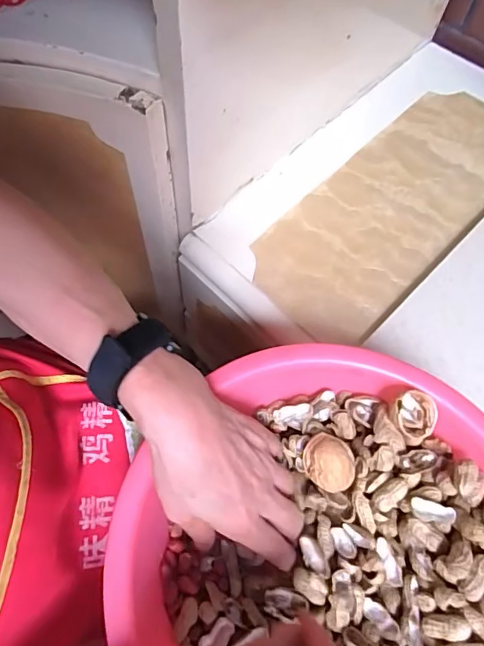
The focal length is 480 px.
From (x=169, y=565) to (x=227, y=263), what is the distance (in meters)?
0.271

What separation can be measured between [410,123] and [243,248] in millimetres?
266

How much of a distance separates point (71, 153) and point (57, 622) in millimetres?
374

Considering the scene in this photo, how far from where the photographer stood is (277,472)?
33.4 cm

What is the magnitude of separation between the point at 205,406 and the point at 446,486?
170 mm

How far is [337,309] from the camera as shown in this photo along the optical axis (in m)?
0.465

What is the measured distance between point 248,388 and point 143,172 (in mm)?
217

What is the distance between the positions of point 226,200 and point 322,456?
0.286 meters

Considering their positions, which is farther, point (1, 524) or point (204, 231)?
point (204, 231)

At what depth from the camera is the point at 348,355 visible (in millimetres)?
350

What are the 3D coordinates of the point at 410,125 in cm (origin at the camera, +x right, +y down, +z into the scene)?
(19.2, -23.5, 57.2)

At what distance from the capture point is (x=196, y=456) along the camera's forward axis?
27.7cm

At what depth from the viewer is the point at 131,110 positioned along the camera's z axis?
35.4cm

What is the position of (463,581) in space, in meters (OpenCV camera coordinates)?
(0.125, 0.148, 0.305)

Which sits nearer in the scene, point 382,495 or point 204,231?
point 382,495

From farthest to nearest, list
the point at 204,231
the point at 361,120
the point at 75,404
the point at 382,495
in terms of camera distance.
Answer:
the point at 361,120, the point at 204,231, the point at 75,404, the point at 382,495

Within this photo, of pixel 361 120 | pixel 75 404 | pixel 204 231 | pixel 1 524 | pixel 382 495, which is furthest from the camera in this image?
pixel 361 120

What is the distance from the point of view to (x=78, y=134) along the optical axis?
395mm

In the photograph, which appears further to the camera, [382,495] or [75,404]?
[75,404]

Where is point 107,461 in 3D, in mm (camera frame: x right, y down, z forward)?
(-109, 106, 370)

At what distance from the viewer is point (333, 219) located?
1.675 feet

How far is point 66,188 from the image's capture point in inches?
18.54

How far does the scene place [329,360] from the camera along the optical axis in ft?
1.141
